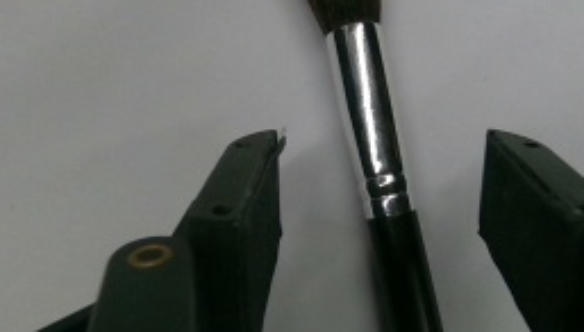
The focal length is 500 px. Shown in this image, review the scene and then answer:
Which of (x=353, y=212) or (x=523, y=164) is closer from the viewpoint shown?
(x=523, y=164)

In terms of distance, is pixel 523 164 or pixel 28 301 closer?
pixel 523 164

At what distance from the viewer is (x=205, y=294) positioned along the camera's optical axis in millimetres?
72

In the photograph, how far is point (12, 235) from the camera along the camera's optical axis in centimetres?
12.8

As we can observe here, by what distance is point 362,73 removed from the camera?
118mm

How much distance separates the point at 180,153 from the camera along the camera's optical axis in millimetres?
127

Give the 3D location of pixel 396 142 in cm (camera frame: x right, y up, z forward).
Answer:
(2.5, 0.6, 11.7)

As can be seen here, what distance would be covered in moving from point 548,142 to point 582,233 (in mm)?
62

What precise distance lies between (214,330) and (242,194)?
0.020m

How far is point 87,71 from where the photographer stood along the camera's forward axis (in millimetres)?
131

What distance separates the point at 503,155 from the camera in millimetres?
84

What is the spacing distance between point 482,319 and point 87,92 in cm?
11.4

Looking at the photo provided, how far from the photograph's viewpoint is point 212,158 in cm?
12.6

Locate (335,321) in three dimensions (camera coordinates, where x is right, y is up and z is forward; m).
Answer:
(0.011, -0.037, 0.119)

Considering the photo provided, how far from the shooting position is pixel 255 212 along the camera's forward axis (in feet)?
0.254

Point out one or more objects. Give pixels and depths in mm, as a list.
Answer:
- brush (364, 112): 117 mm

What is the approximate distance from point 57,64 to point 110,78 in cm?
1.5
